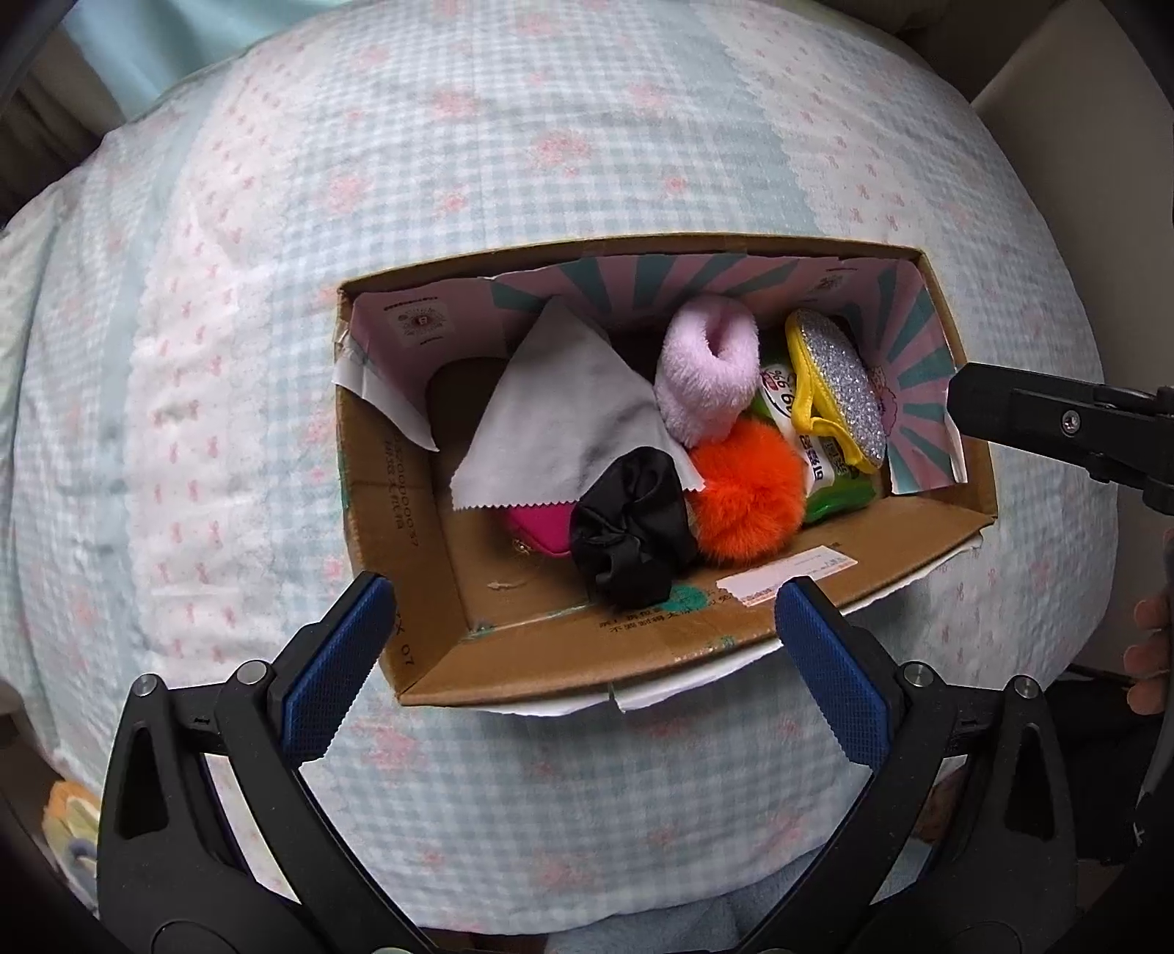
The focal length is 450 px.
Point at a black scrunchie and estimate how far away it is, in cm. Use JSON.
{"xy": [633, 541], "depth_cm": 19.2}
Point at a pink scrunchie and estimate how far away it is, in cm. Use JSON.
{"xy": [706, 369], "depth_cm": 19.2}
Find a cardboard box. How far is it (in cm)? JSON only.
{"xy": [495, 621], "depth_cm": 24.0}
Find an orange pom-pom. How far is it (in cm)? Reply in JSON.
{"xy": [748, 511], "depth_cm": 20.4}
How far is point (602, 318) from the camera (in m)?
0.24
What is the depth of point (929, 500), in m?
0.23
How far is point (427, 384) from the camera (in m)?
0.25
